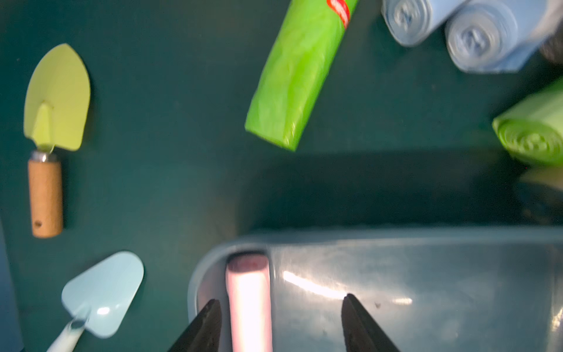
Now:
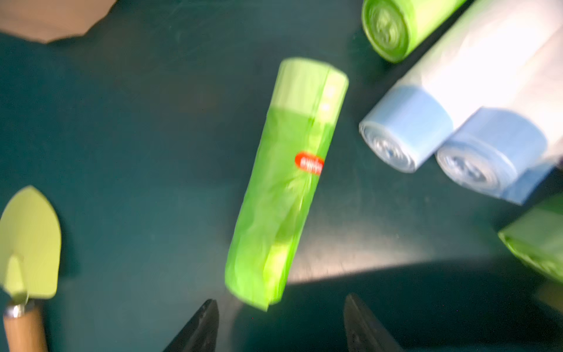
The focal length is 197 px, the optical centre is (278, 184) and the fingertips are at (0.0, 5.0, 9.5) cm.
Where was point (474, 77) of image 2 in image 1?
out of view
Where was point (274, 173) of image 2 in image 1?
[306, 10]
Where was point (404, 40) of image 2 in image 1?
out of view
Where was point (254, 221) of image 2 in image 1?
[283, 54]
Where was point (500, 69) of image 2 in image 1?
out of view
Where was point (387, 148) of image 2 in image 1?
[406, 15]
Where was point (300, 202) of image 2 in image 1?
[326, 41]
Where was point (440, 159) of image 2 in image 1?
[450, 39]
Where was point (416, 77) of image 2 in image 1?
out of view
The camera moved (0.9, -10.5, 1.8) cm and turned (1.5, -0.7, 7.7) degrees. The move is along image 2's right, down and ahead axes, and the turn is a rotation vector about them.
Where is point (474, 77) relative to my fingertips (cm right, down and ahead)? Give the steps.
Same point in image 1: out of view, so can't triangulate
Estimated depth ~ 10.8 cm
Right of the camera ~ 10.8 cm
Down from the camera ~ -5.6 cm
Offset = (right, down, depth) - fingertips = (10.8, -5.6, 10.8) - (0.0, 5.0, 9.5) = (10.8, -10.6, 1.3) cm
Is that point where the fingertips would close? no
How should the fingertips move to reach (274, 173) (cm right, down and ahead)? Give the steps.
Same point in image 1: (306, 10)
Lens distortion: small
Without the rotation = (306, 10) rotated by (-1.5, 0.7, -7.7) degrees = (285, 17)
Disparity in y = 17 - 173 = -156 px
Pixels from centre = 17 - 184 = -167 px
Depth = (focal length * move down - pixels from centre * move ahead) / disparity = (197 * (-10.5) - (-167) * 1.8) / (-156) = (-2068.5 - (-300.6)) / (-156) = -1767.9 / (-156) = 11.3 cm
Right of the camera = (x - centre x) * depth / focal length = (274 - 278) * 11.3 / 197 = -0.2 cm
Down from the camera = (y - centre y) * depth / focal length = (173 - 184) * 11.3 / 197 = -0.6 cm
Offset = (right, down, depth) - fingertips = (-0.2, -0.6, 11.3) - (0.0, 5.0, 9.5) = (-0.2, -5.6, 1.8) cm
Is that point where the fingertips would close? no
